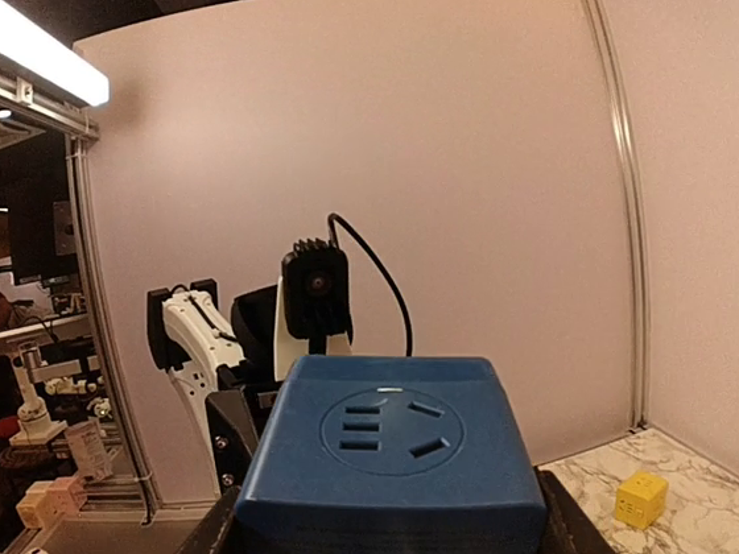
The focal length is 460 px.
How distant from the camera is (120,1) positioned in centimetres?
208.6

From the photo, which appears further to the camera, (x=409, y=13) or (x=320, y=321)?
(x=409, y=13)

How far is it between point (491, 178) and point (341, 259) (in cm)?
60.4

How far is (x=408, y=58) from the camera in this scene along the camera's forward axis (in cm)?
75.2

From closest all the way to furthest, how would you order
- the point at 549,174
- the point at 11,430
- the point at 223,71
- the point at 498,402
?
1. the point at 498,402
2. the point at 223,71
3. the point at 549,174
4. the point at 11,430

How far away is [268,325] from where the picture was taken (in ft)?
1.07

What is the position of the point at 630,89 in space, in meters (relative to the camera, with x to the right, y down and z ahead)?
(0.519, -0.376, 0.754)

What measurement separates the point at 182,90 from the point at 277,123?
187mm

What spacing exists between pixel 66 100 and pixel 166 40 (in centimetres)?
22.6

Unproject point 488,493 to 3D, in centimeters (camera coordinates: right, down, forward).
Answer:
(2.2, 3.9, 7.4)

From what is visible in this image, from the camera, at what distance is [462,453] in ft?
0.28

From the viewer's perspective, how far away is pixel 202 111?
0.72 meters

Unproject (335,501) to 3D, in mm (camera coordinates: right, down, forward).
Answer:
(-6, 40, 74)

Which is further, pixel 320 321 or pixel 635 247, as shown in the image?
pixel 635 247

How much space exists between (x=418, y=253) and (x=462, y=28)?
437mm

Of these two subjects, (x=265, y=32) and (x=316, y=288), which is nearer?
(x=316, y=288)

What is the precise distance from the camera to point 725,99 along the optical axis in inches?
20.53

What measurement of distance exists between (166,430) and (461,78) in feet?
2.77

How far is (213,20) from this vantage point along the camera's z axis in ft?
2.32

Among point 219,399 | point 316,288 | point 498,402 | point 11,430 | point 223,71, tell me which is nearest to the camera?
point 498,402

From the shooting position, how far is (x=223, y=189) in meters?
0.74

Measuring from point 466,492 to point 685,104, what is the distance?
82.5 centimetres

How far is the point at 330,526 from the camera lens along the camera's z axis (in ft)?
0.24
